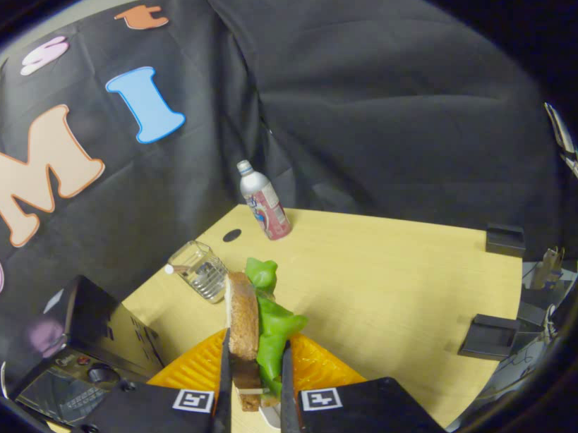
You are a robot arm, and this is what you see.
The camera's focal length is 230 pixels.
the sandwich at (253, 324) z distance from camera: 0.11 meters
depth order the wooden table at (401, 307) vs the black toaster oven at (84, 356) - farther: The wooden table
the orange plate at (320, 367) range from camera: 0.08 meters
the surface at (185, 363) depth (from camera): 0.08 meters
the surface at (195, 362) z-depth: 0.08 meters
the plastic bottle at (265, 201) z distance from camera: 0.46 meters
